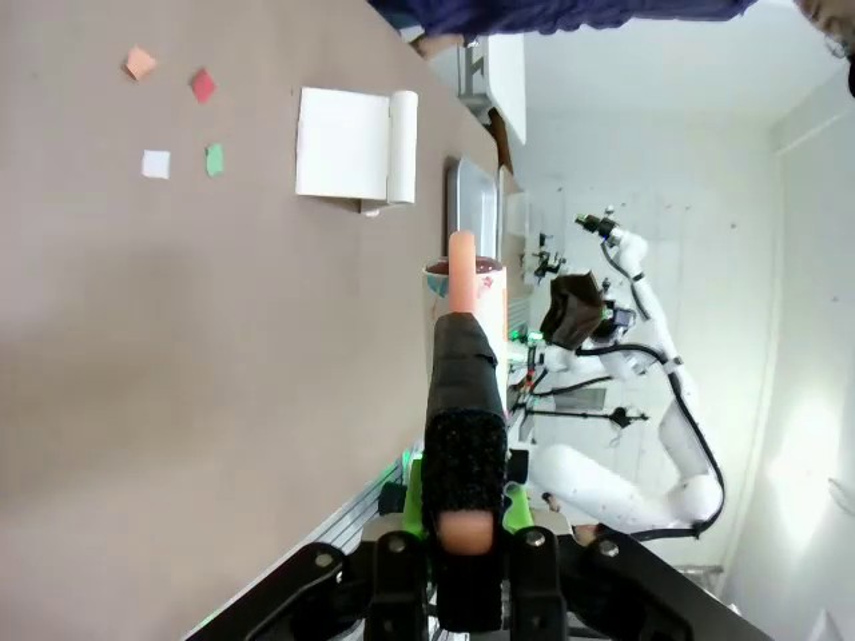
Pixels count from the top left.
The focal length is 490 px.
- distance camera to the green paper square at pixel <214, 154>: 12.4 inches
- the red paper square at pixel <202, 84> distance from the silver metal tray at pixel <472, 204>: 28.5 inches
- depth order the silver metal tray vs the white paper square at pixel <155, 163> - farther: the silver metal tray
